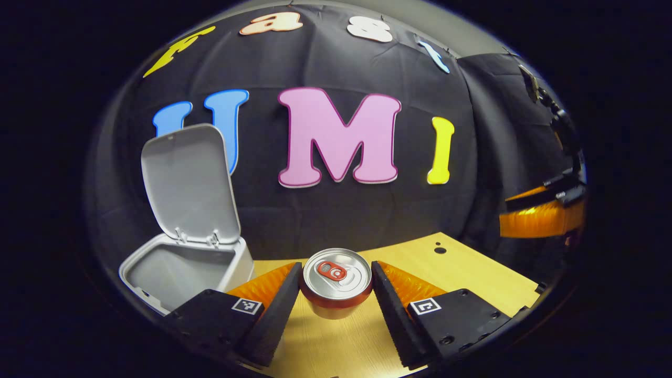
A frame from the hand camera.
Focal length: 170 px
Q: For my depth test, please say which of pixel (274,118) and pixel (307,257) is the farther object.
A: Pixel (307,257).
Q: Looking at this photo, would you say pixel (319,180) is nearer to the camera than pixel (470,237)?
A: Yes.
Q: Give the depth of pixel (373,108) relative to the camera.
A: Around 16.7 inches.
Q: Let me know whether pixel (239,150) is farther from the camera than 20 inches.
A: No.
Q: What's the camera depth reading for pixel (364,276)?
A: Around 4.6 inches.
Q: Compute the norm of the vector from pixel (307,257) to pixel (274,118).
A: Around 21.5 inches.
